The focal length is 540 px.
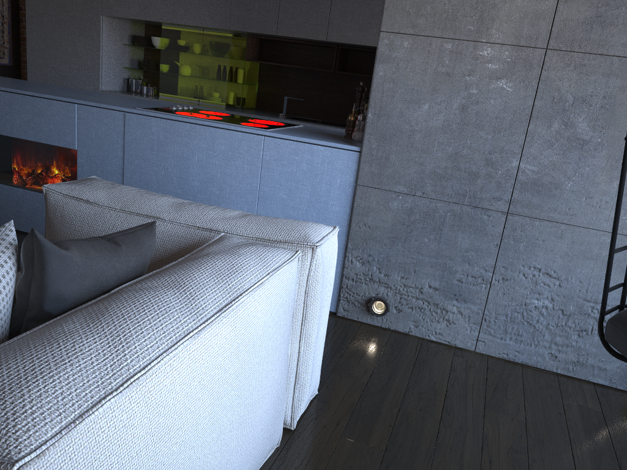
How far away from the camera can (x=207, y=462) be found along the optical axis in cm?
108

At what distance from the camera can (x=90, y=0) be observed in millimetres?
5337

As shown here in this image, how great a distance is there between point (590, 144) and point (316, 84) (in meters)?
3.73

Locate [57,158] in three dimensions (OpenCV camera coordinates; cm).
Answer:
(-145, -45, 307)

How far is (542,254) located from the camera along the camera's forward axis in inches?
91.1

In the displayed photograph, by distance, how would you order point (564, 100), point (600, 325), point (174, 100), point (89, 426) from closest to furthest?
point (89, 426)
point (600, 325)
point (564, 100)
point (174, 100)

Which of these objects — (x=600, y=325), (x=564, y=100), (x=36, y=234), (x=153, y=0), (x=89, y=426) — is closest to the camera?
(x=89, y=426)

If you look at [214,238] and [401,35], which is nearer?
[214,238]

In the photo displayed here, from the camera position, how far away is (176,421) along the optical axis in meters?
0.96

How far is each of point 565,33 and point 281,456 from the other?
1862mm

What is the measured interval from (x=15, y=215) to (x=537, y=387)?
9.80ft

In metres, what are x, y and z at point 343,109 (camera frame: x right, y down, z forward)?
(0.31, -1.31, 5.49)

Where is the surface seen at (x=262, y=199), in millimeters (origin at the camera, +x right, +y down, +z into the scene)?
(-254, -192, 2694)

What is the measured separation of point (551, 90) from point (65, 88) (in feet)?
9.58

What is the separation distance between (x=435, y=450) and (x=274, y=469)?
551 millimetres

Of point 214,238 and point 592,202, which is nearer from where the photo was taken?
point 214,238

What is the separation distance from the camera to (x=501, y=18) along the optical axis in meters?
2.16

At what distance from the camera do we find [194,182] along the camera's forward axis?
9.17ft

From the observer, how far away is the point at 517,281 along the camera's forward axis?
2377mm

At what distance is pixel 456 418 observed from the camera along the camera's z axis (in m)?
1.99

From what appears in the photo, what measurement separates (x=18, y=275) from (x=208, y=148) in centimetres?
117

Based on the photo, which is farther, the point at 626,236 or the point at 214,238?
the point at 626,236

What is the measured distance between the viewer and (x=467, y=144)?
7.58 feet
